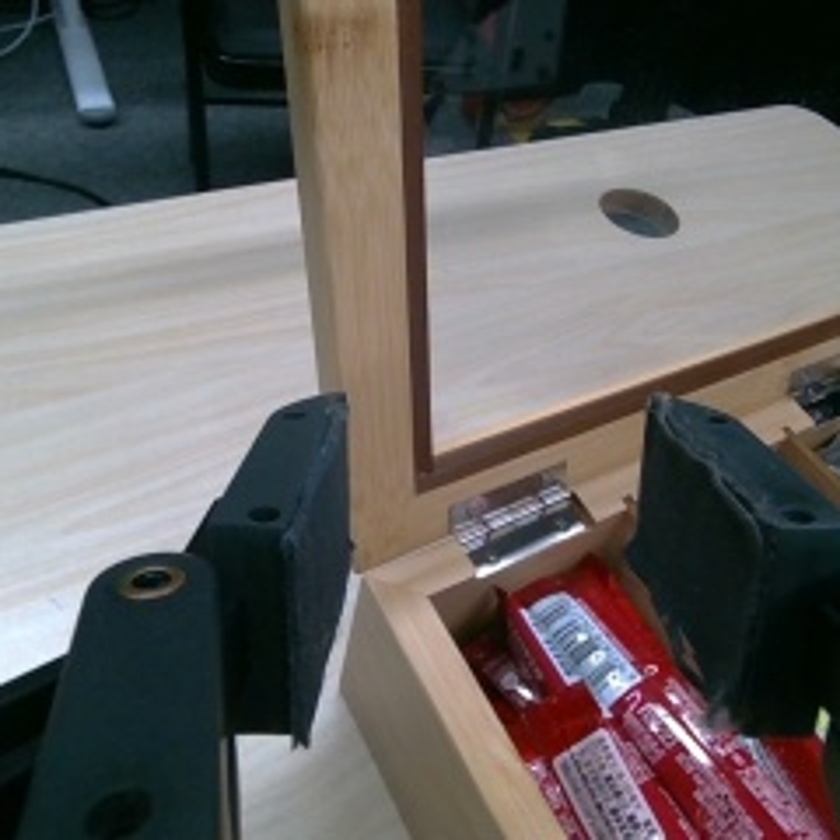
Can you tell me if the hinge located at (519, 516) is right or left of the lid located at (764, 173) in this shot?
Left.
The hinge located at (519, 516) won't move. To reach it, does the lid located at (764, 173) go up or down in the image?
Down.
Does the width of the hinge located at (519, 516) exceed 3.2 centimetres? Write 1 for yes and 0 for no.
0
